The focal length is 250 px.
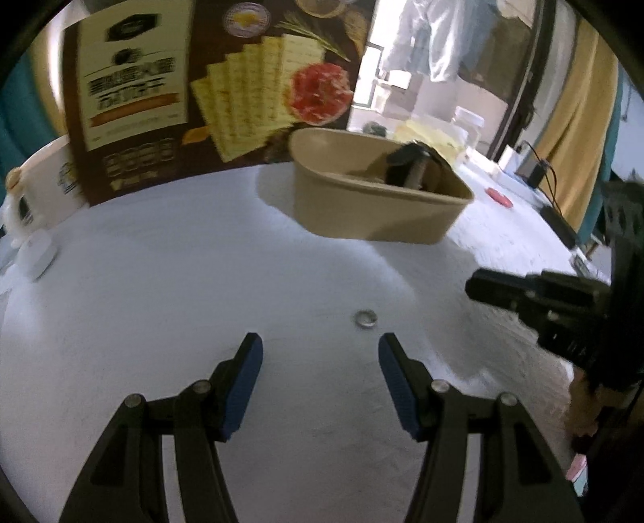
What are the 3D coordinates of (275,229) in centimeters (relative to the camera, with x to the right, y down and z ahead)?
(-3.4, -3.5, 19.0)

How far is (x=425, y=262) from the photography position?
0.634 feet

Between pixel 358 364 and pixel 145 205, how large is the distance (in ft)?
0.740

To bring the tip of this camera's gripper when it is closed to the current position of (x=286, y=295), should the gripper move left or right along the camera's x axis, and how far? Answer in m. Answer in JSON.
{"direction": "left", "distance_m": 0.020}

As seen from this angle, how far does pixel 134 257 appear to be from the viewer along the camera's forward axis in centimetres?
14.7

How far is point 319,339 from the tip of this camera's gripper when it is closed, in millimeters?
6

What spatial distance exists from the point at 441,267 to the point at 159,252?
8.87 inches

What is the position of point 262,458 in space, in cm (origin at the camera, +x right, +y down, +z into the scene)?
(-2.6, 8.5, 8.9)

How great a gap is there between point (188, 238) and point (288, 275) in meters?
0.084

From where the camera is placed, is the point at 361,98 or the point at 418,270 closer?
the point at 418,270

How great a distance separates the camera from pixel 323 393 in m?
0.116

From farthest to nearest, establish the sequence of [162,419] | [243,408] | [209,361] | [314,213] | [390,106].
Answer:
[390,106] > [314,213] > [209,361] > [243,408] > [162,419]

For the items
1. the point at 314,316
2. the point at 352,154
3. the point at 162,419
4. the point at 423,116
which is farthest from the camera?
the point at 423,116

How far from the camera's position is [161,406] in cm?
6.6

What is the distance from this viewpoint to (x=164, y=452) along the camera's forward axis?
7.8 centimetres

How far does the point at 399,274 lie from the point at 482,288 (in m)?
0.064

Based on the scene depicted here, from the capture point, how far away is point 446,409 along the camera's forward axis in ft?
0.202

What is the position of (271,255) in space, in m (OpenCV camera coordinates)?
(-0.033, -0.013, 0.171)

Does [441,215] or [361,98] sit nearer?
[441,215]

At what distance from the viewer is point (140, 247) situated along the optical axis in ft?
0.506

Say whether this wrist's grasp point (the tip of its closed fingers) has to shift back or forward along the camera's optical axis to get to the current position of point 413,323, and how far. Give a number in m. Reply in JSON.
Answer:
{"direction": "forward", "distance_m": 0.022}

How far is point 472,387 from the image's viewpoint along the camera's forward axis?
125mm

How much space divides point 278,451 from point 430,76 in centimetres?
152.4

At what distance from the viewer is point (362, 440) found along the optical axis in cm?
10.1

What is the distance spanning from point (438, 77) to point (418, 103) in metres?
1.097

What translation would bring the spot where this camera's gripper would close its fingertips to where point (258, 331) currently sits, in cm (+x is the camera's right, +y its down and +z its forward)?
(-3.3, -0.2, 0.3)
